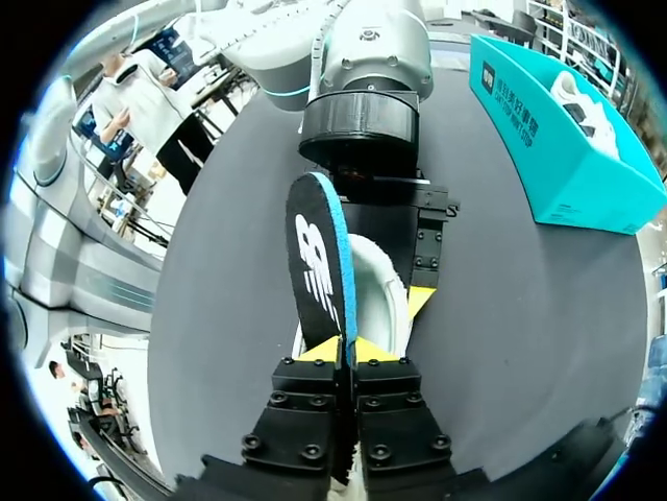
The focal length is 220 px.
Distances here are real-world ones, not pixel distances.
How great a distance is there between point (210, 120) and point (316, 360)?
2684mm

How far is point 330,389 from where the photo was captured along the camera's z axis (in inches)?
2.90

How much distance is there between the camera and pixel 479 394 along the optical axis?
0.156m

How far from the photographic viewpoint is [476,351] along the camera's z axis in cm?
17.4

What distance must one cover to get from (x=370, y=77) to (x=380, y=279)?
0.489 feet

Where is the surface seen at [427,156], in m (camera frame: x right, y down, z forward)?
(0.113, -0.143, 0.272)

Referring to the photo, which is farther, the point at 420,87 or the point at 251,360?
the point at 251,360

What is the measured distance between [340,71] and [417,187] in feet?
0.375

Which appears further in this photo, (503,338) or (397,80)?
(503,338)

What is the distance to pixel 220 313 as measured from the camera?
0.267 m

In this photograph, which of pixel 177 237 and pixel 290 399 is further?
pixel 177 237

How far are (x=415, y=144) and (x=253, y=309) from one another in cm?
25.2

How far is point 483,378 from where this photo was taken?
16.2cm

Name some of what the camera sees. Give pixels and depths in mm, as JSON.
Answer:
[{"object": "dark insole", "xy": [318, 271], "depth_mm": 123}]

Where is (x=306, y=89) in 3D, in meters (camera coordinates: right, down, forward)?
(-0.052, -0.214, 0.216)

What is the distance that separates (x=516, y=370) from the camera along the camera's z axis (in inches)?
5.99

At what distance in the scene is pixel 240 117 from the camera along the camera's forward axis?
1.667 feet

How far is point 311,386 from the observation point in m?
0.073
